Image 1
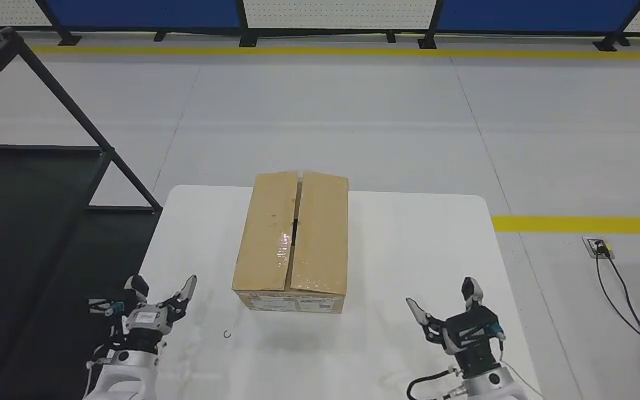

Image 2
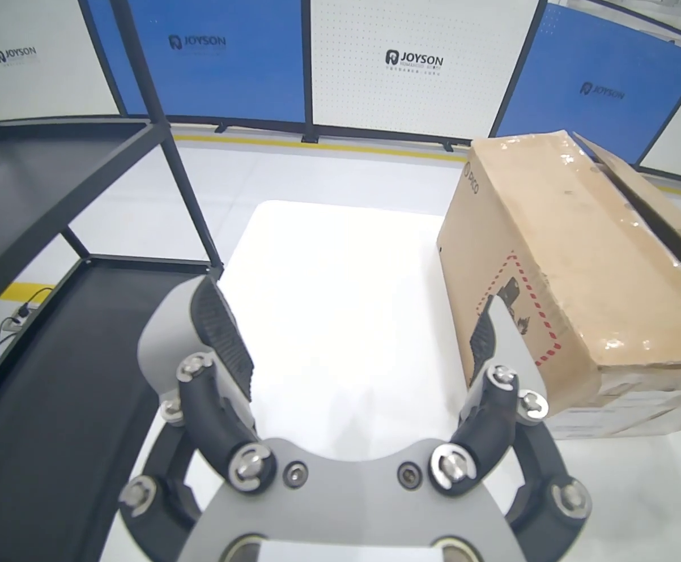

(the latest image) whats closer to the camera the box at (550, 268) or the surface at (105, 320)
The box at (550, 268).

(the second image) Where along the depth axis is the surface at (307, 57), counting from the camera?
Around 6.0 ft.

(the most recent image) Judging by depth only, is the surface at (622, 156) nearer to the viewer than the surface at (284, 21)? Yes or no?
No.

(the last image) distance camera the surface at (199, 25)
Around 5.6 ft.

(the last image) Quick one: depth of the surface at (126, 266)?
Around 2.3 ft.

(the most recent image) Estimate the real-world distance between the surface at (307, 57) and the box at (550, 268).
Around 7.4 ft.

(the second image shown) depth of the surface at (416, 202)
Around 5.7 ft.

